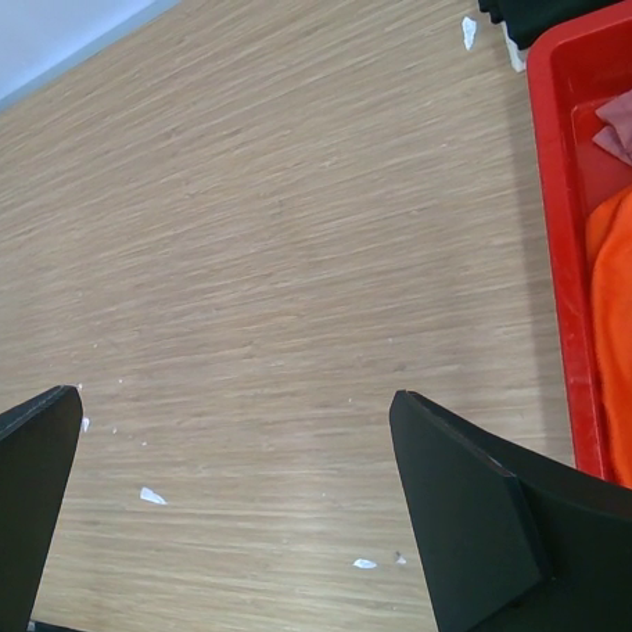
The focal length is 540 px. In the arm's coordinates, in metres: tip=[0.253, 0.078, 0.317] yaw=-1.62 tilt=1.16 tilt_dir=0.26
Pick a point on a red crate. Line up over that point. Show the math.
Red crate: pixel (625, 45)
Going straight down, the gripper lands at: (474, 421)
Gap right in the picture ≈ 0.114 m
Gap up in the picture ≈ 0.221 m
Picture right, in the arm's axes = (cos(yaw), sin(yaw)) = (cos(-1.62), sin(-1.62)) = (-0.049, -0.999)
Picture up, in the arm's axes = (-sin(yaw), cos(yaw)) = (0.999, -0.049)
Move = gap right × picture right + gap up × picture up = 0.114 × (-0.049, -0.999) + 0.221 × (0.999, -0.049) = (0.215, -0.125) m
Target = tip + move = (0.253, 0.078) + (0.215, -0.125) = (0.468, -0.047) m
Distance to move = √(0.215² + (-0.125)²) = 0.249 m
Lined up already (within 0.02 m)? 0.249 ≥ 0.02, so no
